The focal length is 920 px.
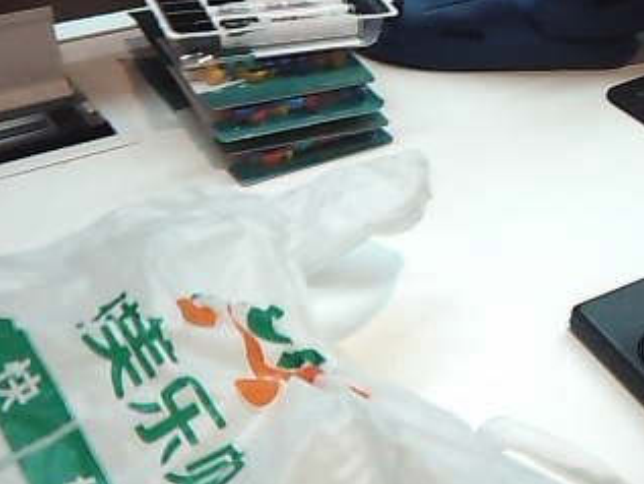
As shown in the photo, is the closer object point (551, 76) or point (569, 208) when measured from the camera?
point (569, 208)

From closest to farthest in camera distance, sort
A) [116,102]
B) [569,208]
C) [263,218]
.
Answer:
1. [263,218]
2. [569,208]
3. [116,102]

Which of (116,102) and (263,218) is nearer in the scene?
(263,218)

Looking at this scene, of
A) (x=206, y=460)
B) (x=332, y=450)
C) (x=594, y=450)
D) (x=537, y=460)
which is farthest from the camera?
(x=594, y=450)

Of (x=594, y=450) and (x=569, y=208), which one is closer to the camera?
(x=594, y=450)

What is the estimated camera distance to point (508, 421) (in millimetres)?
366

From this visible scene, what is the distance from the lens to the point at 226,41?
26.59 inches

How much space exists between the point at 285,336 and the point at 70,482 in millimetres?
91

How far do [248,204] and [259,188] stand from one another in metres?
0.204

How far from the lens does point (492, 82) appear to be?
787mm

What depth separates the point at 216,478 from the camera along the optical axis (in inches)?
12.13

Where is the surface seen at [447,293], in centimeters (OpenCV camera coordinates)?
(7.9, 3.3, 57.9)

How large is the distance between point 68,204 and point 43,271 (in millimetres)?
232

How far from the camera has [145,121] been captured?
2.334 ft

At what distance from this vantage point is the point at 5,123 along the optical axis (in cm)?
70.1

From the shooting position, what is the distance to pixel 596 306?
54.8 cm

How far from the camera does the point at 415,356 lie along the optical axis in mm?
536

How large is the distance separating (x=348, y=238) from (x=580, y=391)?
0.168m

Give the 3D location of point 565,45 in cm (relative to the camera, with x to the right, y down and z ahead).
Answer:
(21.2, -17.2, 79.2)

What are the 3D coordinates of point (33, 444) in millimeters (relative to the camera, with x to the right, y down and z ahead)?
(-93, 67, 318)

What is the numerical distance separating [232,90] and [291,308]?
12.90 inches

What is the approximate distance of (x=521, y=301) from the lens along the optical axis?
1.884ft

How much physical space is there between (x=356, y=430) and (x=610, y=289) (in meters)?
0.351
